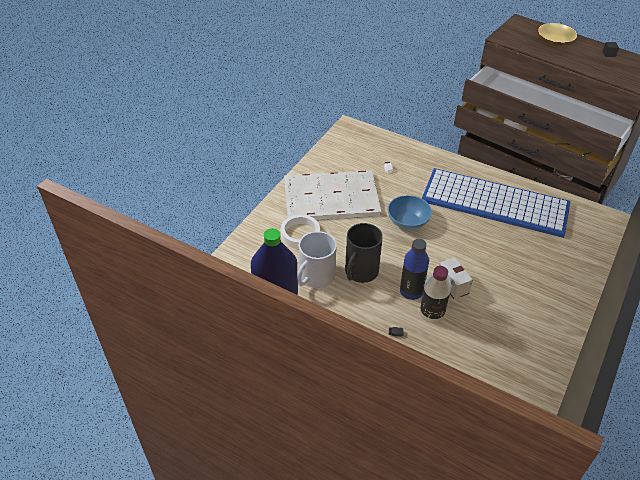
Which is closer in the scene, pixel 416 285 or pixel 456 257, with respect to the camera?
pixel 416 285

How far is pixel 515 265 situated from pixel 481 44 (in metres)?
2.433

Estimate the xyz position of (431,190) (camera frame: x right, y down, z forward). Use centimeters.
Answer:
(28.7, -12.7, 171.1)

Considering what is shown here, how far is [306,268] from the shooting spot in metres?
1.470

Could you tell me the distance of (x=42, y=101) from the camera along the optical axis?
128.45 inches

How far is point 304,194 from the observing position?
5.572 feet

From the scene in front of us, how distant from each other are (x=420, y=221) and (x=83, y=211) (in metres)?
0.887

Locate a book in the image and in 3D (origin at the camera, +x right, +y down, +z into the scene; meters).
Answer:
[332, 195], at (0.032, -0.114, 1.696)

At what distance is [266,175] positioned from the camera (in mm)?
2893

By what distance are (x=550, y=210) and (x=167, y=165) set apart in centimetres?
180.2

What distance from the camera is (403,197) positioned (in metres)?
1.665

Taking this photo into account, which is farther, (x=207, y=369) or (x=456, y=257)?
(x=456, y=257)

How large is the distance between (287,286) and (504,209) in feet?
2.272

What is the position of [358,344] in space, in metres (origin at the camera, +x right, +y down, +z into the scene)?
(0.049, 0.133, 0.844)

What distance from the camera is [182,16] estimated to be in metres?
3.857

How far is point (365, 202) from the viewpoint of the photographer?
167.9 centimetres

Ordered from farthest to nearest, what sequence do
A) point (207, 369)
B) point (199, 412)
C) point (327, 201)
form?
point (327, 201)
point (199, 412)
point (207, 369)

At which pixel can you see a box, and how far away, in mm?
(457, 278), 1464 mm

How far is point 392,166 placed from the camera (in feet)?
5.831
